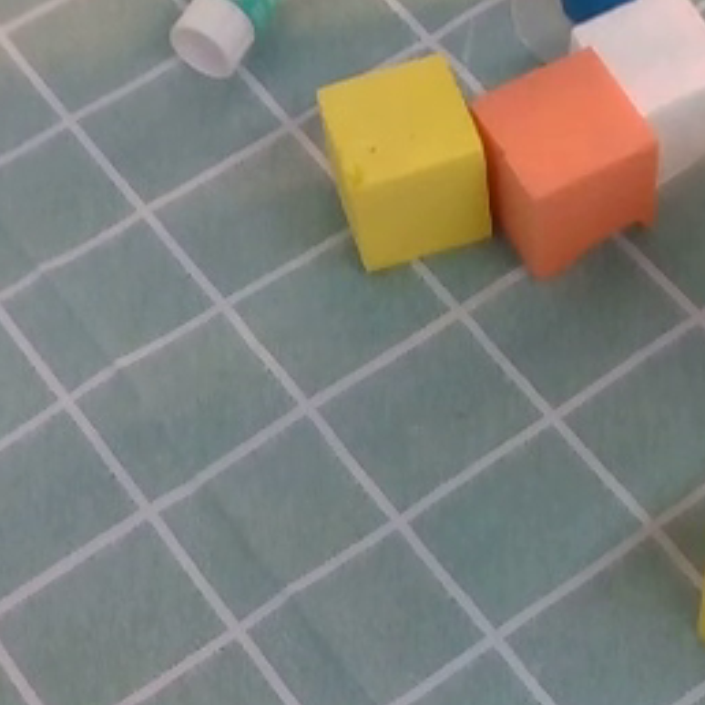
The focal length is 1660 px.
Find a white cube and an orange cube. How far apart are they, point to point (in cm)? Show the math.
White cube: at (659, 50), depth ≈ 43.3 cm
Orange cube: at (569, 146), depth ≈ 41.3 cm
Gap in the image plane ≈ 3.8 cm
Depth gap = 43.3 - 41.3 = 2.0 cm
Total distance = √(gap in the image plane² + depth gap²) = √(3.8² + 2.0²) = 4.3 cm
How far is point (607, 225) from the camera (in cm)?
43.5
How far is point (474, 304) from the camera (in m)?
0.438
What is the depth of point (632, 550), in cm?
40.5
